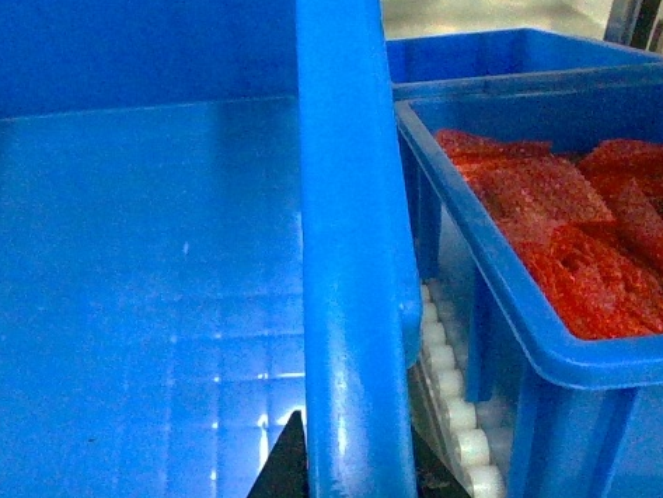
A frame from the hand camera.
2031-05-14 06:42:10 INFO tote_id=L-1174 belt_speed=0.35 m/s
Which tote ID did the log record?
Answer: L-1174
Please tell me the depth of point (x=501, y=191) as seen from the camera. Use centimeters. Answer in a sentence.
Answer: It's 58.6 cm away.
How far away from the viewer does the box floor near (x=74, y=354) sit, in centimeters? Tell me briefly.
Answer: Looks like 25.4 cm.
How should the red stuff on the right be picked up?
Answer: Grip it gently and lift slowly, since the mesh-like material could snag or tear.
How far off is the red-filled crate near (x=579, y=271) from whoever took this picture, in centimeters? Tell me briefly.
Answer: Maybe 46.1 cm.
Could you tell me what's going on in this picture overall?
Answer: The camera looks down past the tips of a dark gripper at some blue plastic bins. The big one on the left looks empty, while the one on the right holds red, mesh-like bundles. A row of white rollers runs between them, and another blue bin sits further back.
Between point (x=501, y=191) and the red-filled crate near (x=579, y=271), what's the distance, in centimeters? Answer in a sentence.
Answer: I'd say 14.9 cm.
